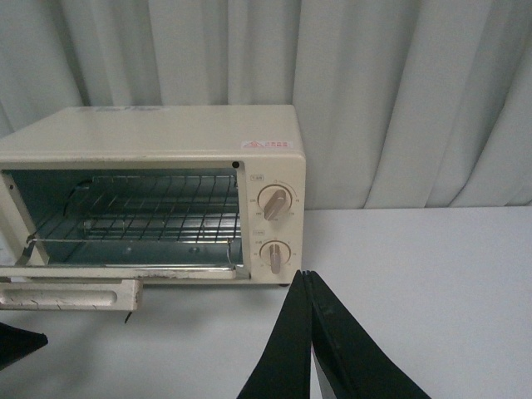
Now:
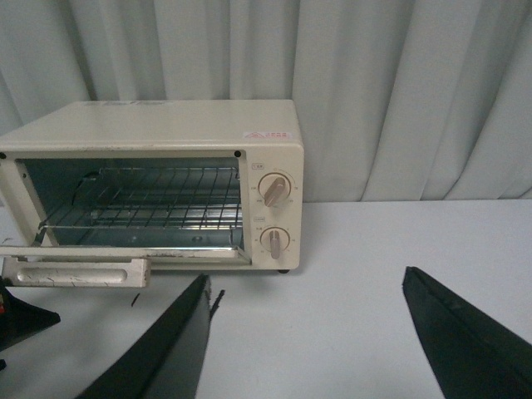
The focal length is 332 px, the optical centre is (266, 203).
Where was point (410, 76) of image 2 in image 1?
[416, 80]
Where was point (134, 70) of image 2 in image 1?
[128, 74]
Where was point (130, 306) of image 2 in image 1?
[124, 323]
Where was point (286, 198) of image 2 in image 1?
[287, 210]
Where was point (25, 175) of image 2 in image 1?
[12, 187]
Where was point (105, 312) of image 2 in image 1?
[98, 329]
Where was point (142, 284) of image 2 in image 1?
[133, 307]
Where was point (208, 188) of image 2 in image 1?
[206, 195]
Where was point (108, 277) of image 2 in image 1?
[97, 299]
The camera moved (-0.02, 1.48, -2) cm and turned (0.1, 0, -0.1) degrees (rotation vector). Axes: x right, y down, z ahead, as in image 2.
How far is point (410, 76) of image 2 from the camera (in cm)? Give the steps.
In image 1: (416, 80)
Lens distortion: small
Without the rotation = (416, 80) rotated by (-0.1, 0, 0.1) degrees = (416, 81)
Disparity in x = 416 - 410 = 6 px, too small to triangulate
Depth: about 48.5 cm
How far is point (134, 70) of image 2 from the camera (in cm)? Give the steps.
In image 1: (128, 74)
Lens distortion: small
Without the rotation = (128, 74) rotated by (-0.1, 0, 0.1) degrees = (128, 74)
Disparity in x = 128 - 134 = -6 px, too small to triangulate
Depth: about 50.4 cm
